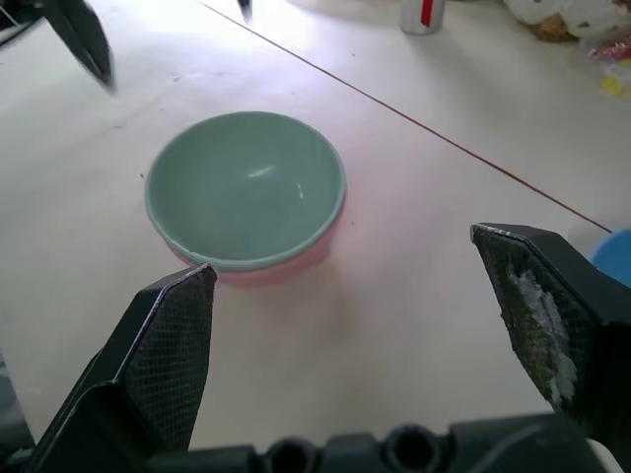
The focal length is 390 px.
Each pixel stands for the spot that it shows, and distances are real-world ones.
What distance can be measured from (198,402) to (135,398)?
2.4 cm

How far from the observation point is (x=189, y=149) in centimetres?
27.3

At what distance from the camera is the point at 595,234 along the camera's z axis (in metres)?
0.295

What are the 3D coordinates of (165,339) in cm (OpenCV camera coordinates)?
(-2.7, 1.9, 7.2)

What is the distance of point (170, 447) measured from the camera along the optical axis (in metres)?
0.067

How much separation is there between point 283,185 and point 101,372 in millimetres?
243

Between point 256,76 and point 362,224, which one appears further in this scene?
point 256,76

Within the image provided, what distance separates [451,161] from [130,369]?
13.06 inches

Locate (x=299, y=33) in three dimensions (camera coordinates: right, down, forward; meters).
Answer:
(-0.014, -0.247, 0.470)

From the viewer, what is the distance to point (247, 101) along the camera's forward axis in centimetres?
41.3

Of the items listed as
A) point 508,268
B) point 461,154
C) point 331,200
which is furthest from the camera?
point 461,154

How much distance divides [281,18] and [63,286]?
0.400m

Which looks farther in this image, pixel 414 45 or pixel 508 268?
pixel 414 45

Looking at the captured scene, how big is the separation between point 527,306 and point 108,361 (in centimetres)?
7.7

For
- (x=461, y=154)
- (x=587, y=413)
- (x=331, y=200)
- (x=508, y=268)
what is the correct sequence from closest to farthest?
(x=587, y=413), (x=508, y=268), (x=331, y=200), (x=461, y=154)

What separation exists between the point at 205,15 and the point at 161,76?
14.3cm

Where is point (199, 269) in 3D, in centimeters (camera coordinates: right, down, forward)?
(-2.7, 0.8, 9.4)

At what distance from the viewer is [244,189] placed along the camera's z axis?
0.964 feet

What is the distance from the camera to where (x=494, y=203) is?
1.029 ft

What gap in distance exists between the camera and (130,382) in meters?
0.061

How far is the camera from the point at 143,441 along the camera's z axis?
0.064 meters

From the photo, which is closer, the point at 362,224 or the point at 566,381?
the point at 566,381

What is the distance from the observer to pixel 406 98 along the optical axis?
1.292 feet
